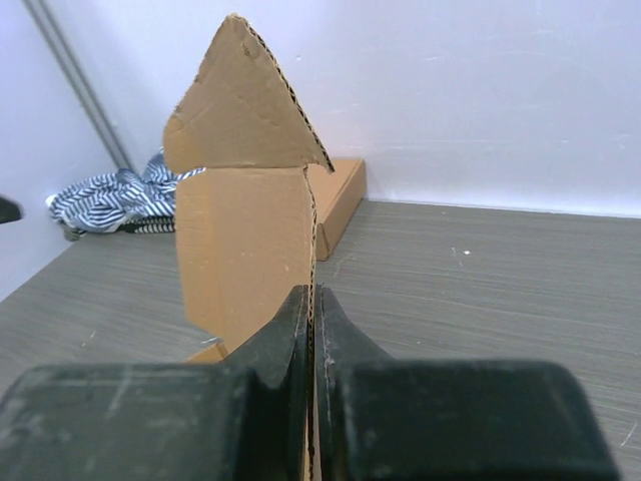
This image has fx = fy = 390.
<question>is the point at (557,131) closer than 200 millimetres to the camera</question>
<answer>no</answer>
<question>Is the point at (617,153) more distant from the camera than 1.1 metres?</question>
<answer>no</answer>
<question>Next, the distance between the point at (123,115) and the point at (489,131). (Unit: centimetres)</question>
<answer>Close to 71 centimetres.</answer>
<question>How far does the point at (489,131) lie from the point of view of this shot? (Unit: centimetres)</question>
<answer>55 centimetres, roughly.</answer>
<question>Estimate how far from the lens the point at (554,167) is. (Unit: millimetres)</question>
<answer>Estimated at 544 millimetres.</answer>
